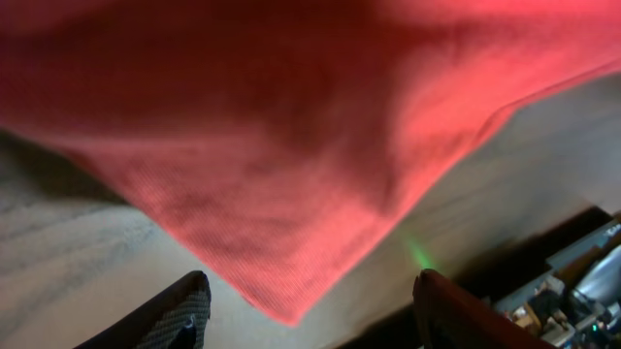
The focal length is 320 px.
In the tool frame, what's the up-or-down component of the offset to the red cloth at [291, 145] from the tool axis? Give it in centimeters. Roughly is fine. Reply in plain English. In gripper coordinates, the vertical delta from the gripper's pointing axis to the red cloth at [291, 145] is 3cm up.
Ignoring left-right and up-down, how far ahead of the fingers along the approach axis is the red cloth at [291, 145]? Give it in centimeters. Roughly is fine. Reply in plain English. The approach-axis offset between the TCP and the red cloth at [291, 145] is 3cm.
